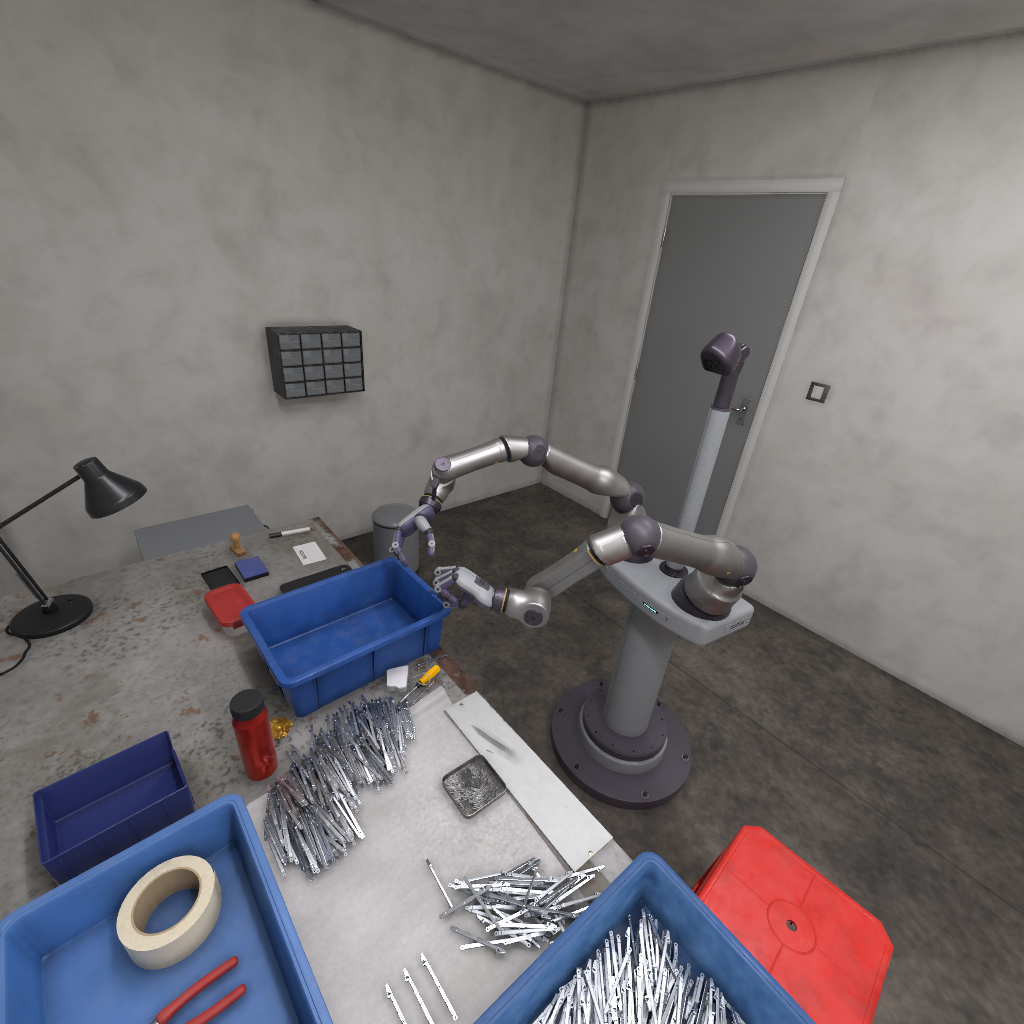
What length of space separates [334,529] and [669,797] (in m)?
2.23

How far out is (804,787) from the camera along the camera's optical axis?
1.85 metres

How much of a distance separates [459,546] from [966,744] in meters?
2.58

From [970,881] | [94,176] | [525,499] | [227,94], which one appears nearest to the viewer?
[970,881]

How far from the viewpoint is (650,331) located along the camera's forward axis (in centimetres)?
296.1

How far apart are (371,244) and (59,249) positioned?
1.21 m

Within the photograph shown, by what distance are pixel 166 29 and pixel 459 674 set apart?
2390mm

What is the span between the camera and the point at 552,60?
2.30 metres

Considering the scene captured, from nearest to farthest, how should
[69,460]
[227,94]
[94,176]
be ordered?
[94,176] < [227,94] < [69,460]

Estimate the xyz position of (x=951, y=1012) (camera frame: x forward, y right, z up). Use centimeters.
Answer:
(131.0, 116.3, -132.4)

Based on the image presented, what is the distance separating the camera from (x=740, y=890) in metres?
1.08

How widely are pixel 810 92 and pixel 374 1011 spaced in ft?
10.55

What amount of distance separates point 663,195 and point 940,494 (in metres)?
2.00

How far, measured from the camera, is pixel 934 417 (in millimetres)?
2057

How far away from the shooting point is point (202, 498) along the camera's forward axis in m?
2.43

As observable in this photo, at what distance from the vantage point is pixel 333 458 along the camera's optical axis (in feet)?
9.14

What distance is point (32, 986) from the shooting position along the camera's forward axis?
0.69m

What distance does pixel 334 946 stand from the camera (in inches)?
30.58

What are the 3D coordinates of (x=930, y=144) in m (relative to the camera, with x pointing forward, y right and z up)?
(1.870, 1.579, 1.387)

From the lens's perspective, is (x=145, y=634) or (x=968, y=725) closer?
(x=145, y=634)

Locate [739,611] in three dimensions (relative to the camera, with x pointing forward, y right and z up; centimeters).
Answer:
(142.5, 65.4, -28.6)

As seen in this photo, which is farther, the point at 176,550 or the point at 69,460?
the point at 69,460

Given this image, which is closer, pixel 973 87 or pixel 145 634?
pixel 145 634
